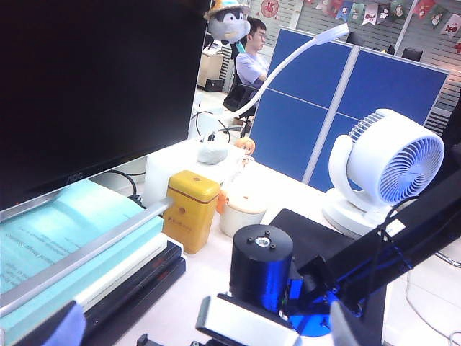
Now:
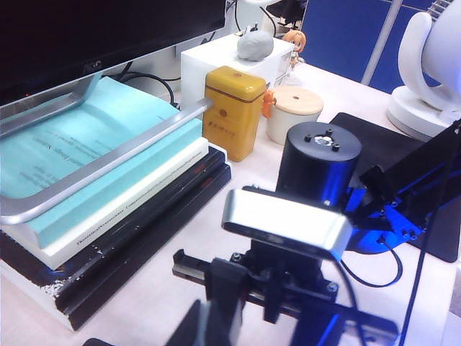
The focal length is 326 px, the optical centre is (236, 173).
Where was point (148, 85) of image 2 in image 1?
[113, 180]
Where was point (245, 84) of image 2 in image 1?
[203, 188]
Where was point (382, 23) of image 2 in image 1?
[321, 125]
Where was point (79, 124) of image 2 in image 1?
[50, 221]
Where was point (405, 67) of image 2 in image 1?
[334, 174]
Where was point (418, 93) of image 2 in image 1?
[346, 196]
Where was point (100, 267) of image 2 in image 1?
out of view
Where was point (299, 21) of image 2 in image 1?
[251, 117]
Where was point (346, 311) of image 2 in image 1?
out of view
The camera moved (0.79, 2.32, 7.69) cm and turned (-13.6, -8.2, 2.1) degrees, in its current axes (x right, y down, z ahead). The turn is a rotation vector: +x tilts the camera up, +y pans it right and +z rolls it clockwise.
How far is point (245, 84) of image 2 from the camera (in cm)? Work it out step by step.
In image 1: (203, 188)
Lens distortion: small
With the camera's turn undone = (203, 188) rotated by (13.6, 8.2, -2.1) degrees = (249, 110)
Disparity in y = 110 - 84 = 26 px
Pixels from centre = 110 - 173 = -63 px
Depth = (focal length * move down - pixels from centre * move ahead) / disparity = (326 * 2.32 - (-63) * 7.69) / 26 = (756.32 - (-484.47)) / 26 = 1240.79 / 26 = 47.7 cm
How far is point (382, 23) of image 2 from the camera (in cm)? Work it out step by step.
In image 1: (321, 125)
Lens distortion: small
With the camera's turn undone = (321, 125) rotated by (13.6, 8.2, -2.1) degrees = (378, 32)
Disparity in y = 32 - 23 = 9 px, too small to triangulate
Estimated depth ≈ 216.0 cm
